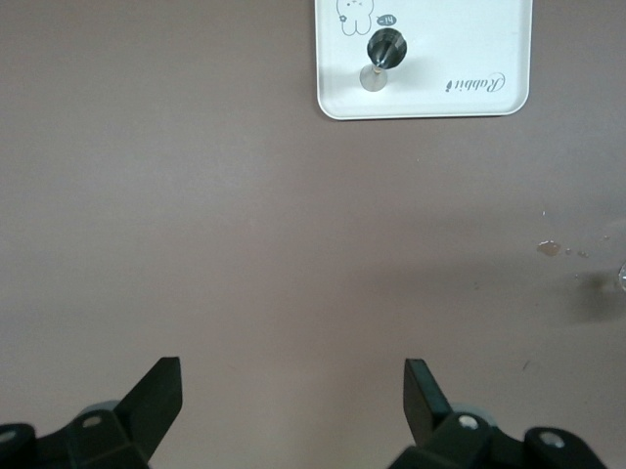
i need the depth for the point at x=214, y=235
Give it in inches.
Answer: 23.3
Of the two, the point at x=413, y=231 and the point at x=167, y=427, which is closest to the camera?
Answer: point at x=167, y=427
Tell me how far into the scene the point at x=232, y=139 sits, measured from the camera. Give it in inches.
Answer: 22.5
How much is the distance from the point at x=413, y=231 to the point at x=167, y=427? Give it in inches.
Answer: 19.7
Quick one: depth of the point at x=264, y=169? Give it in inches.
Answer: 22.7
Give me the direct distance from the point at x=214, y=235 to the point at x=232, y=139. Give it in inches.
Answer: 5.9
